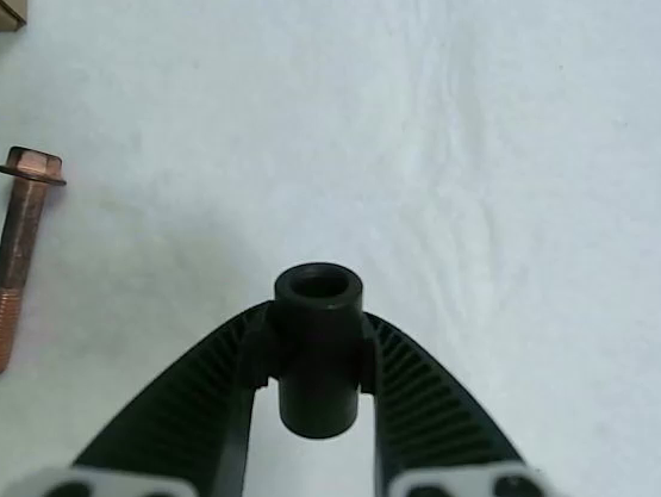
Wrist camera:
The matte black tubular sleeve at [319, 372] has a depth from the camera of 12.5 cm.
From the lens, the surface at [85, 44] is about 18.7 cm away.
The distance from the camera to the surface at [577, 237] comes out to 18.1 cm.
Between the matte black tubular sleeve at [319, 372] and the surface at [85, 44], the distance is 14.3 cm.
